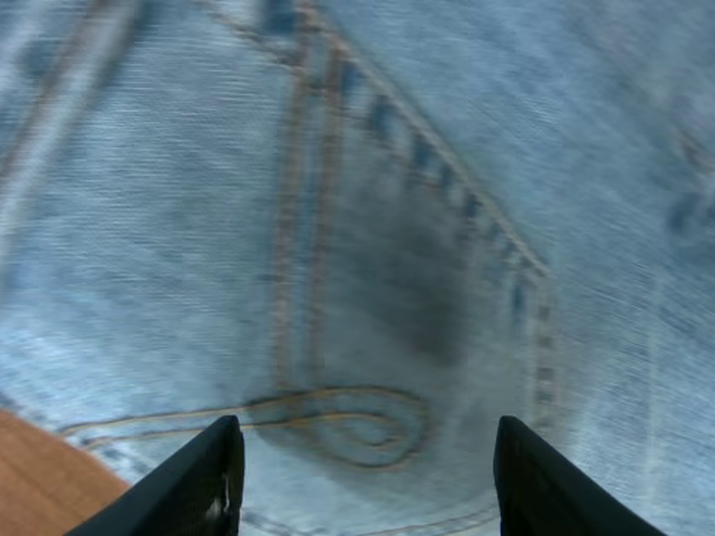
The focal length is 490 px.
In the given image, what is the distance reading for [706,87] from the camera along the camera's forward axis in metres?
0.130

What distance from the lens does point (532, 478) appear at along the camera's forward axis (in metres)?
0.072

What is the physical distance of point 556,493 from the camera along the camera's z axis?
6.4cm

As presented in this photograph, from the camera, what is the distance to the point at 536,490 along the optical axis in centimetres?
7.1

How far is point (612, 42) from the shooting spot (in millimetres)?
125
